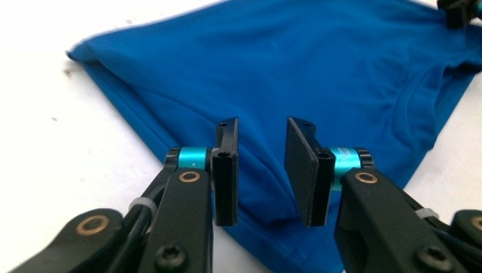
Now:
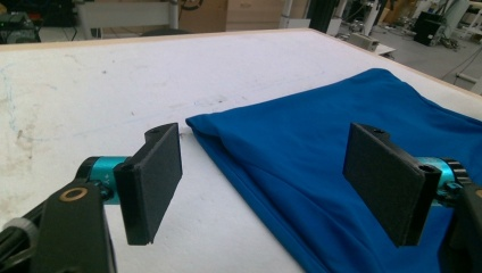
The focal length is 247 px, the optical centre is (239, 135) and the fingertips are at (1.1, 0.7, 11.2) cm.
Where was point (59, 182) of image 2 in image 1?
out of view
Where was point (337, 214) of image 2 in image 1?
[252, 153]
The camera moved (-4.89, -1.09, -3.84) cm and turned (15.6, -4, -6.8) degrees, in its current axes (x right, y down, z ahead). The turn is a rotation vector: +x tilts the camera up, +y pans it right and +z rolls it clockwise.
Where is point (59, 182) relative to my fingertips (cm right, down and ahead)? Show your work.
Same point in image 1: out of view, so can't triangulate
Depth by eye ≈ 16.6 cm
Right of the camera ≈ -12.3 cm
Down from the camera ≈ 3.2 cm
From the fingertips = (right, down, depth) - fingertips = (-12.3, 3.2, 16.6) - (1.1, 0.7, 11.2) = (-13.4, 2.5, 5.4) cm
Between the fingers? no
